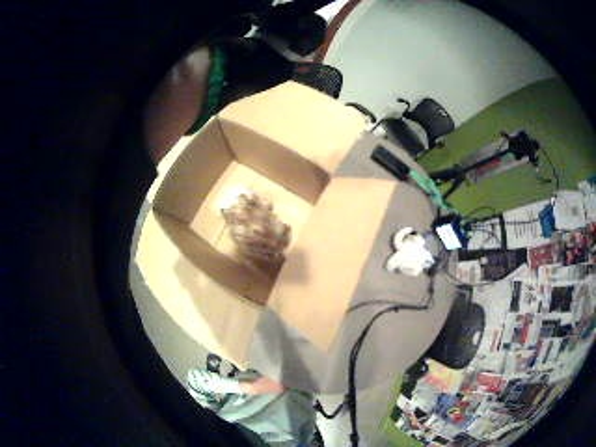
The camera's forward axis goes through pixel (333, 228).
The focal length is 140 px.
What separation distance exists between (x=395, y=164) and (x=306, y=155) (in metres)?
0.380

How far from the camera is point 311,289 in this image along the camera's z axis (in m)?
0.137

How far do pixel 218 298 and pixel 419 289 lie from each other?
0.535 metres

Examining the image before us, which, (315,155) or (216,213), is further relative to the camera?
(216,213)

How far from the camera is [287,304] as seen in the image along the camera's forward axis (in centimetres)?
14.3

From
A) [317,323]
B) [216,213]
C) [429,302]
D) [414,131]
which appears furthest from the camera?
[414,131]

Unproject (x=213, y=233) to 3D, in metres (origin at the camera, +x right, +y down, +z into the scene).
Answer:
(-0.299, 0.014, 0.280)

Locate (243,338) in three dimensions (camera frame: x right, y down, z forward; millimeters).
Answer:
(-118, 143, 129)

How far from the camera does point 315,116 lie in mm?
171

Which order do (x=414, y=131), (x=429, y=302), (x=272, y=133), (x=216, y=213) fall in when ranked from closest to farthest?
(x=272, y=133) < (x=216, y=213) < (x=429, y=302) < (x=414, y=131)

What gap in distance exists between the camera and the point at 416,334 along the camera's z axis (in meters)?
0.371

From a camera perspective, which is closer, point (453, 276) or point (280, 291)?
point (280, 291)

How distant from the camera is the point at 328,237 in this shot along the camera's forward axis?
0.526 ft

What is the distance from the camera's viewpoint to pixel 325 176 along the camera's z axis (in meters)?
0.217

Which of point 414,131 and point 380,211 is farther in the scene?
point 414,131

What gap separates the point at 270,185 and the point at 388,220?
354 mm

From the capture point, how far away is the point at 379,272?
1.232 feet

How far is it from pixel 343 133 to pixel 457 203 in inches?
57.33

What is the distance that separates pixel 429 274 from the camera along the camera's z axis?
42.7cm

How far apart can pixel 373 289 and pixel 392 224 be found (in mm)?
204

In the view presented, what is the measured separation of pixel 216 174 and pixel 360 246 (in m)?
0.403

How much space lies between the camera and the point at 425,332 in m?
0.383

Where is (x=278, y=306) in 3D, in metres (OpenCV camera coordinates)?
(-0.066, 0.093, 0.148)
